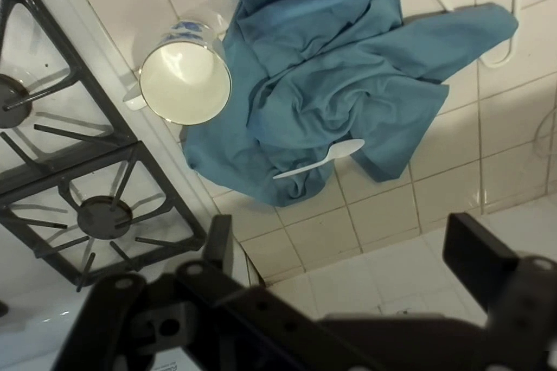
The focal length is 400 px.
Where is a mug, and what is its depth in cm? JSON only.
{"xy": [185, 84], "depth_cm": 40.2}
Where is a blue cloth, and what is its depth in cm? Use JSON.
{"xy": [340, 71], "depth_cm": 46.3}
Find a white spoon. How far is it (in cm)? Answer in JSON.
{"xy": [342, 149], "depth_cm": 53.4}
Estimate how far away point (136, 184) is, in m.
0.618
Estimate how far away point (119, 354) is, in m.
0.085
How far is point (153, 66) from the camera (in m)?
0.381
